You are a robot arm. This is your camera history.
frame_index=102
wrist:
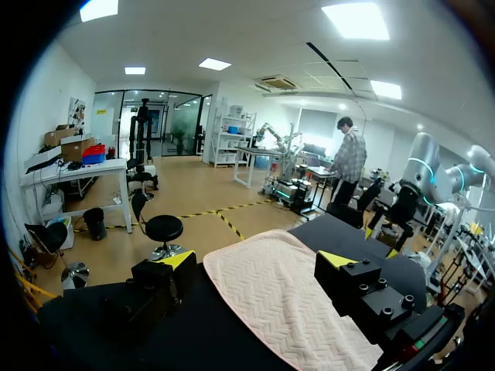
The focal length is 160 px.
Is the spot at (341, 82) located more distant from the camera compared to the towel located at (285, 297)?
Yes
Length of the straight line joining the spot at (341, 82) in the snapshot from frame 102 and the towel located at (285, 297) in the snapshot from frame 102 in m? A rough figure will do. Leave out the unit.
3.6
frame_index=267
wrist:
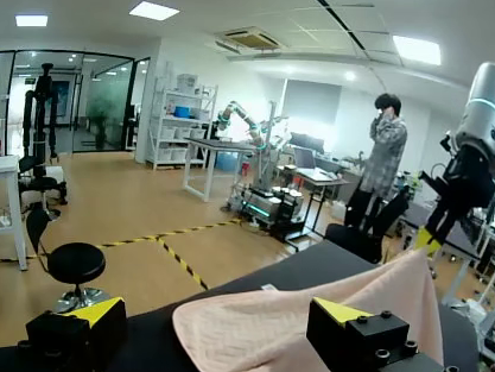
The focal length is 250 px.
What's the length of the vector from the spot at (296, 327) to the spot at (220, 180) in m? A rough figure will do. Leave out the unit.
3.9
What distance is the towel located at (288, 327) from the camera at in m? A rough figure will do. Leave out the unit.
0.4
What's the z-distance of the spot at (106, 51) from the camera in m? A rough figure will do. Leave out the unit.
4.0
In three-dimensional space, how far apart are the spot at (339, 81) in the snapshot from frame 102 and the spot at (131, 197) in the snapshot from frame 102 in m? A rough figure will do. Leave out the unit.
4.3
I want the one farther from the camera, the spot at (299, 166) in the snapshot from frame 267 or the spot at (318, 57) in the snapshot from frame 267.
spot at (318, 57) in the snapshot from frame 267
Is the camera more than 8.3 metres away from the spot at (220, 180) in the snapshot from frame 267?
No
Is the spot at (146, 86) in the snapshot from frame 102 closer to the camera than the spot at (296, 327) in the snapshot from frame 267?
No
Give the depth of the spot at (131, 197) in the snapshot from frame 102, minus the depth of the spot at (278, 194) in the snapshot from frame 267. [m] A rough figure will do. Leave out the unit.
-1.0
